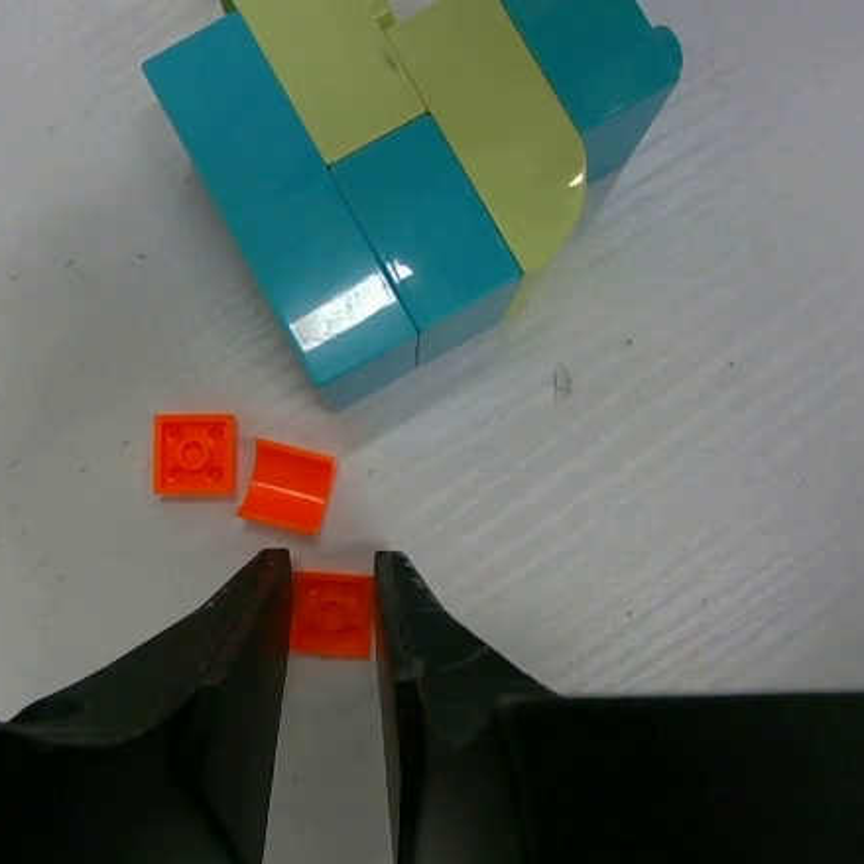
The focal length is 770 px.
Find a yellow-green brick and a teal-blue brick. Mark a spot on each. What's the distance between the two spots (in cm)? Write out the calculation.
Yellow-green brick: at (331, 58), depth ≈ 12.7 cm
Teal-blue brick: at (246, 142), depth ≈ 12.8 cm
Gap across the image ≈ 2.0 cm
Depth gap = 12.8 − 12.7 = 0.1 cm
Straight-line distance = √(gap across the image² + depth gap²) = √(2.0² + 0.1²) = 2.0 cm
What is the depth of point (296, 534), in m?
0.156
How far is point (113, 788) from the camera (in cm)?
4.7
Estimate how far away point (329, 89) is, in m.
0.127
